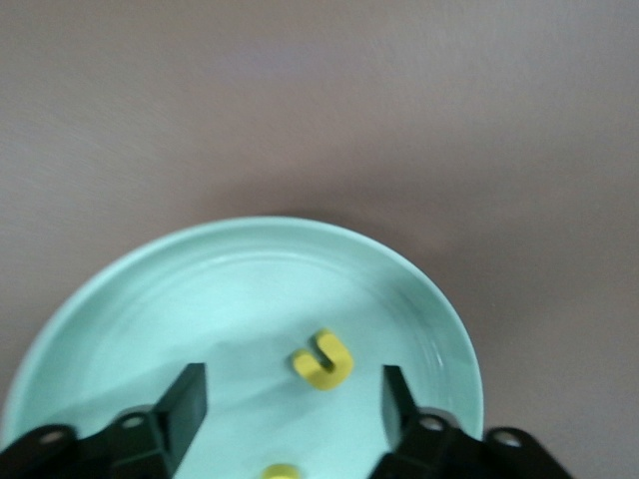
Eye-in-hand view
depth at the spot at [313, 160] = 6.9 inches.
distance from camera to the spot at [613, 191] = 8.2 inches.
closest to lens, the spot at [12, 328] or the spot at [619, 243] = The spot at [12, 328].
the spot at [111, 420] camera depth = 6.6 inches.
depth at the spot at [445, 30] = 7.0 inches.
